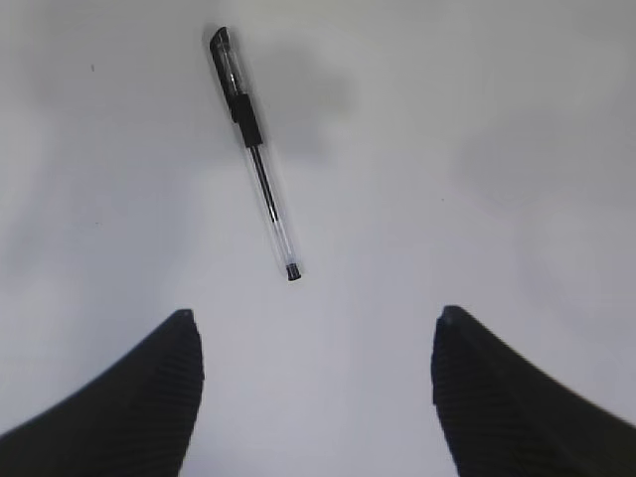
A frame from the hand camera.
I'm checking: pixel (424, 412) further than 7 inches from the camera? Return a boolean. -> true
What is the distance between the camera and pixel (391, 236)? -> The camera sees pixel (391, 236) at a depth of 12.0 inches.
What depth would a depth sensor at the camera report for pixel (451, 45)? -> Seen from the camera, pixel (451, 45) lies at a depth of 12.0 inches.
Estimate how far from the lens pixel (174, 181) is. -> Pixel (174, 181) appears at a camera distance of 11.1 inches.
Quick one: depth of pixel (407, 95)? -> From where the picture was taken, pixel (407, 95) is about 11.9 inches away.
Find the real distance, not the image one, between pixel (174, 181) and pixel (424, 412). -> Measured in 3D, the distance from pixel (174, 181) to pixel (424, 412) is 8.3 inches.
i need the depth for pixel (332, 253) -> The range from the camera to pixel (332, 253) is 11.8 inches.
